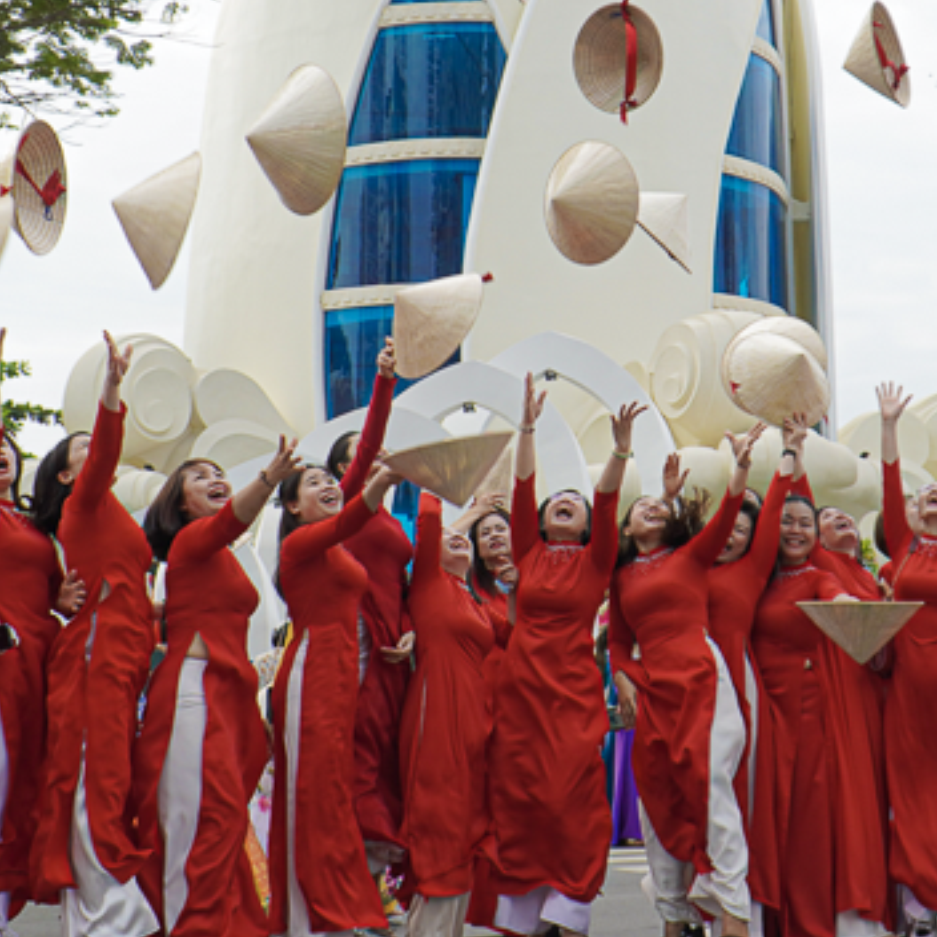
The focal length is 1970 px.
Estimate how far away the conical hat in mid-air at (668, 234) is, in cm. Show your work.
Endpoints: (677, 192), (681, 269)
Real size ≈ 37.6 cm
Size in pixels = sqrt((681 - 677)^2 + (269 - 192)^2) = 77 px
Distance = focal length * real size / size in pixels = 1970 * 37.6 / 77 = 962.0 cm
